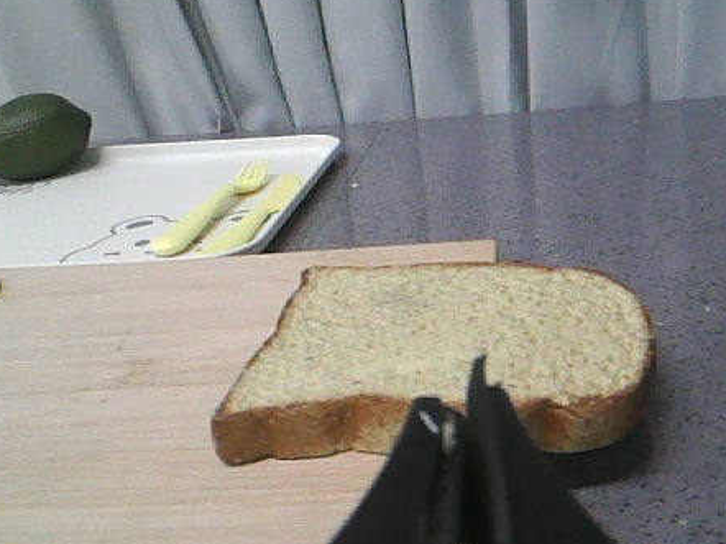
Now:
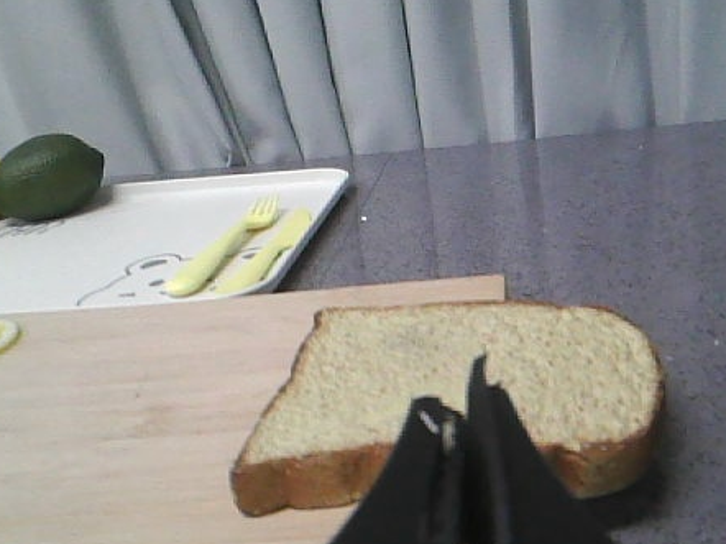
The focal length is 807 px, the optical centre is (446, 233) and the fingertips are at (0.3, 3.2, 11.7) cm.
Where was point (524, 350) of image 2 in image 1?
[514, 309]
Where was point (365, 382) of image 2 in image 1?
[352, 336]
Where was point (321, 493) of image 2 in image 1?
[304, 443]
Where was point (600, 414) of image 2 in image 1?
[589, 371]
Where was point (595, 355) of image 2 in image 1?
[585, 315]
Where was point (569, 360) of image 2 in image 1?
[559, 320]
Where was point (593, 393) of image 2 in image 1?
[583, 351]
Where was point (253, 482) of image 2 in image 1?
[235, 430]
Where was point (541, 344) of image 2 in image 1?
[531, 304]
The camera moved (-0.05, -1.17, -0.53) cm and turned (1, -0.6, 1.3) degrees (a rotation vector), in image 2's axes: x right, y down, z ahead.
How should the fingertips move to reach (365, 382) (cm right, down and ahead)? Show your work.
In image 1: (352, 336)
Lens distortion: small
Without the rotation = (352, 336) rotated by (-1, 0.6, -1.3) degrees = (363, 352)
Disparity in y = 352 − 382 = -30 px
Pixels from centre = 352 − 233 = 119 px
Depth = (focal length × move down − pixels from centre × move ahead) / disparity = (807 × (-1.17) − 119 × (-0.53)) / (-30) = (-944.19 − (-63.07)) / (-30) = -881.12 / (-30) = 29.4 cm
Right of the camera = (x − centre x) × depth / focal length = (365 − 446) × 29.4 / 807 = -3.0 cm
Down from the camera = (y − centre y) × depth / focal length = (382 − 233) × 29.4 / 807 = 5.4 cm
From the fingertips = (right, down, depth) − fingertips = (-3.0, 5.4, 29.4) − (0.3, 3.2, 11.7) = (-3.3, 2.2, 17.7) cm
Would the fingertips close on that exact spot? no
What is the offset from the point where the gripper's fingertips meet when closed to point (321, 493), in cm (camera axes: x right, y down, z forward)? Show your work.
In image 1: (304, 443)
Lens distortion: small
Without the rotation = (304, 443) rotated by (-1, 0.6, -1.3) degrees = (317, 461)
Disparity in y = 461 − 493 = -32 px
Pixels from centre = 461 − 233 = 228 px
Depth = (focal length × move down − pixels from centre × move ahead) / disparity = (807 × (-1.17) − 228 × (-0.53)) / (-32) = (-944.19 − (-120.84)) / (-32) = -823.35 / (-32) = 25.7 cm
Right of the camera = (x − centre x) × depth / focal length = (321 − 446) × 25.7 / 807 = -4.0 cm
Down from the camera = (y − centre y) × depth / focal length = (493 − 233) × 25.7 / 807 = 8.3 cm
From the fingertips = (right, down, depth) − fingertips = (-4.0, 8.3, 25.7) − (0.3, 3.2, 11.7) = (-4.3, 5.1, 14.0) cm
Would the fingertips close on that exact spot? no
